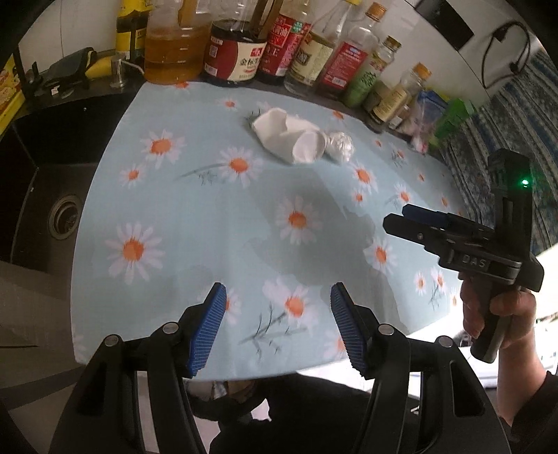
What is the depth value of the point at <354, 220>? Reply in plain English.
I'd estimate 28.3 cm.
How much greater is the camera distance to the point at <364, 96> than to the point at <277, 152>? Reply in plain English.
12.1 cm.
Looking at this photo, what's the depth of the point at <421, 118>? Reply in plain English.
Close to 39.0 cm.
